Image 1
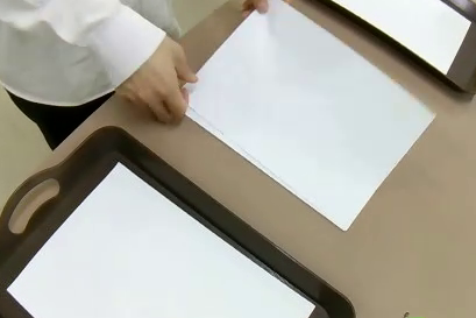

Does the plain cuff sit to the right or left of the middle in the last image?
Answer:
left
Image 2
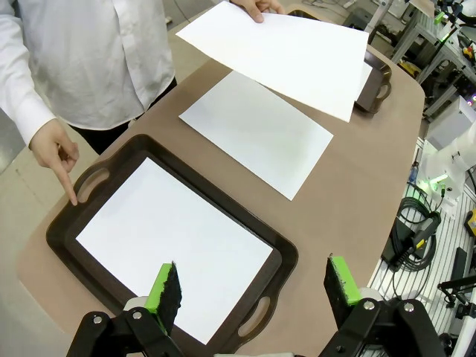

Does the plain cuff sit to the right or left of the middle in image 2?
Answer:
left
